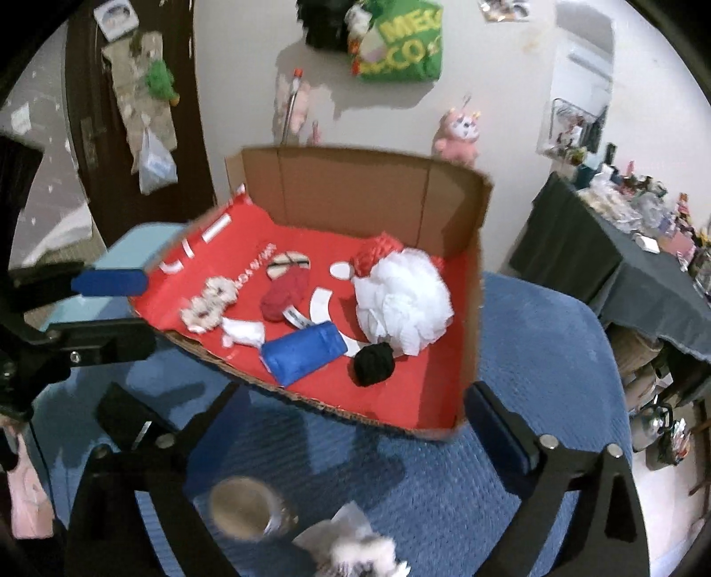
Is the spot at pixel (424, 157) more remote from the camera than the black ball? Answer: yes
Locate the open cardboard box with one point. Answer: (356, 187)
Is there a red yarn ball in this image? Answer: yes
